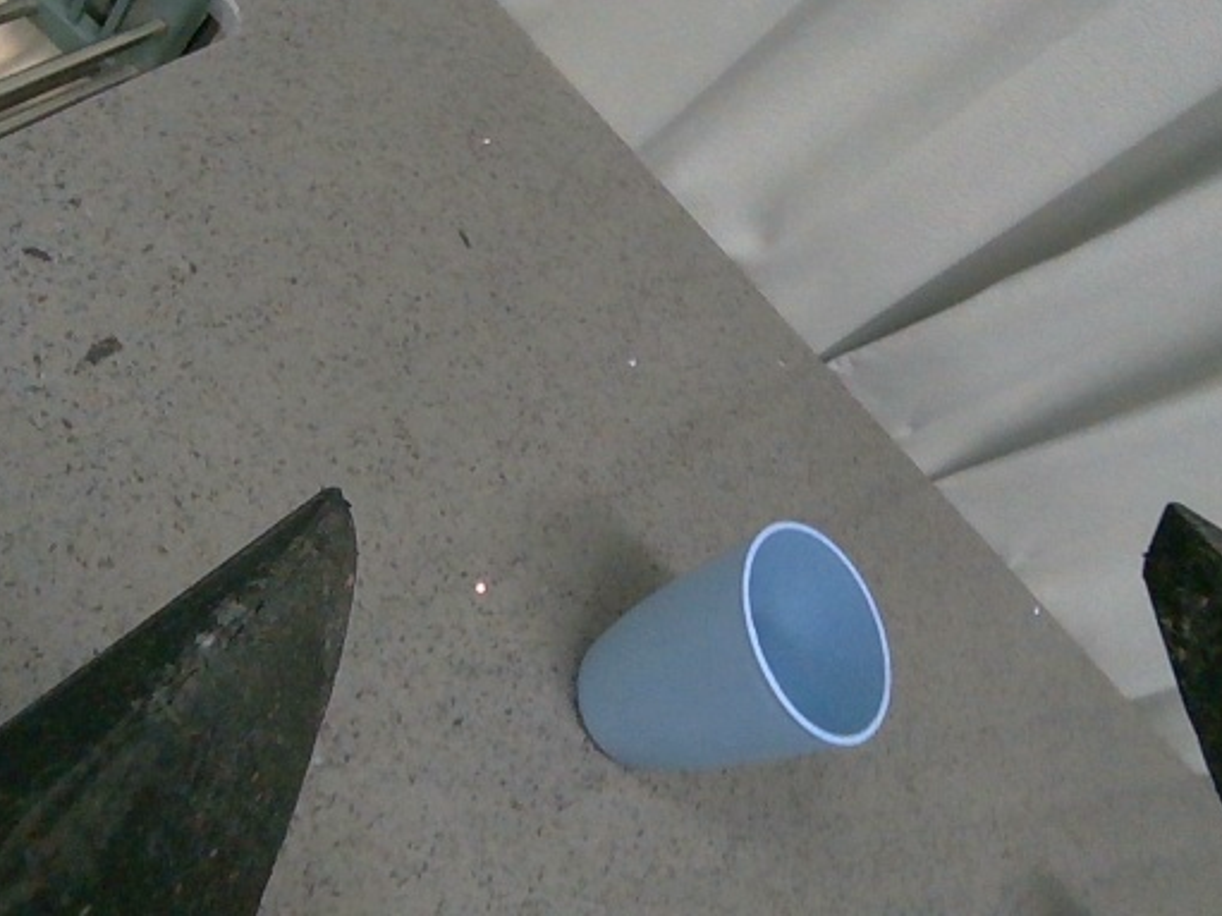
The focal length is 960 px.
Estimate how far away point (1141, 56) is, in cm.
49.0
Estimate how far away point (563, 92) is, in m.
0.584
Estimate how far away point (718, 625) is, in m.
0.317
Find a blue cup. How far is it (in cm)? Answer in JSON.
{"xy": [737, 656], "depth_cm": 30.8}
